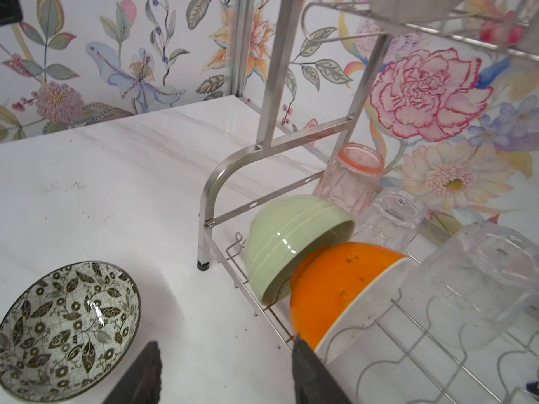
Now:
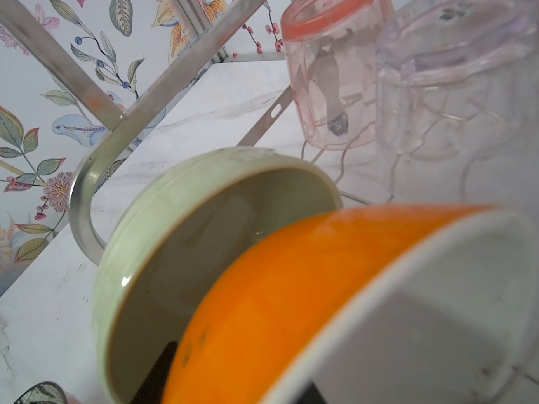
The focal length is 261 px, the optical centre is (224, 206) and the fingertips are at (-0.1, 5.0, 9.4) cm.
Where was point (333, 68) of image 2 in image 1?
[351, 186]
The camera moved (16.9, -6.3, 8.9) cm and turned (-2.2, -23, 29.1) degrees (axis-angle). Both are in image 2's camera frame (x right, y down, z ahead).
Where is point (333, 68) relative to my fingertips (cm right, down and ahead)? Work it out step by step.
Match in image 1: (351, 186)
Lens distortion: small
With the camera's turn undone = (351, 186) rotated by (2.2, 23, -29.1) degrees = (477, 55)
Disparity in x = 477 - 333 = 144 px
Pixels from centre = 477 - 224 = 253 px
Depth = (focal length · move right - pixels from centre · move ahead) / disparity = (261 · 16.9 - 253 · 8.9) / 144 = (4410.9 - 2251.7) / 144 = 2159.2 / 144 = 15.0 cm
Right of the camera ≈ 6.3 cm
Down from the camera ≈ -7.4 cm
From the fingertips = (right, down, depth) - fingertips = (6.3, -7.4, 15.0) - (-0.1, 5.0, 9.4) = (6.4, -12.4, 5.6) cm
Between the fingers? no
